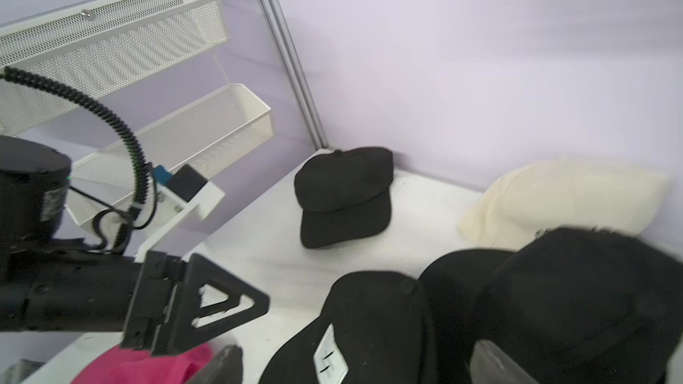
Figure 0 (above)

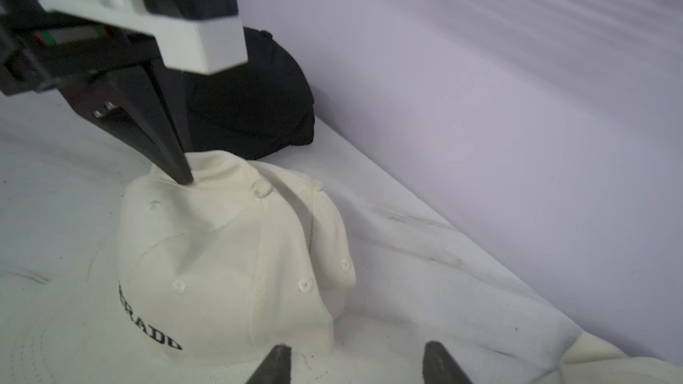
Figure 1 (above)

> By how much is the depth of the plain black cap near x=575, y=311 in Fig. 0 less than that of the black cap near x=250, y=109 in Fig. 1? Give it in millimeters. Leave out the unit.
158
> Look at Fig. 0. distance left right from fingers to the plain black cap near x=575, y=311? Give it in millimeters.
right: 153
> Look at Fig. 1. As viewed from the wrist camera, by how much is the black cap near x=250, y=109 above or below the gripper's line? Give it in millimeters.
up: 39
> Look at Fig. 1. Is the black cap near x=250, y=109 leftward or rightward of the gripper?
left
